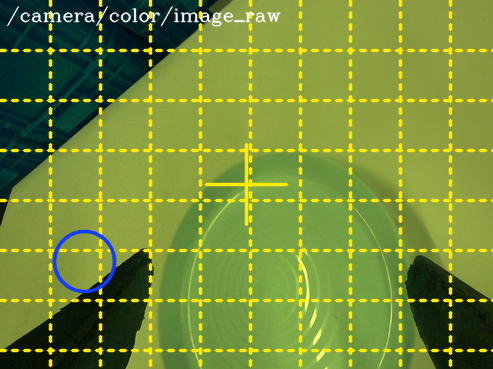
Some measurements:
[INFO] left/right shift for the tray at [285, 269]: 1.2 centimeters to the right.
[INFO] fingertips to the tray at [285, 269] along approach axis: 7.3 centimeters.
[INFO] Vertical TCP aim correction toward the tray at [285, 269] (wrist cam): Down.
